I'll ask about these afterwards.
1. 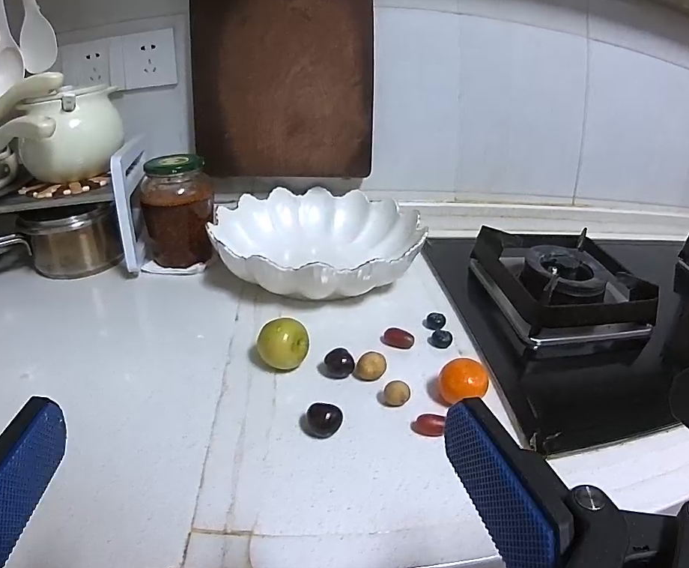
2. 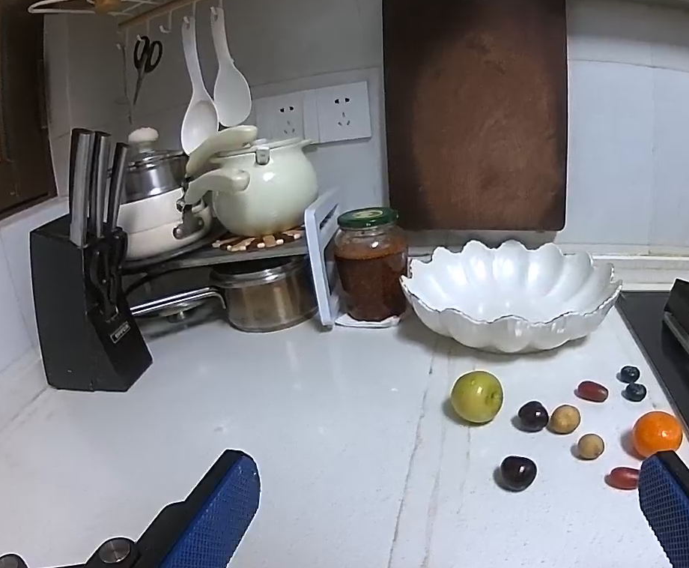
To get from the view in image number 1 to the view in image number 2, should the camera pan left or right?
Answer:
Left
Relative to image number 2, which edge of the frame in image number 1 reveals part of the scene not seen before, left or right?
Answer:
Right
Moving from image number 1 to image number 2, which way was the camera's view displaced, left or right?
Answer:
Left
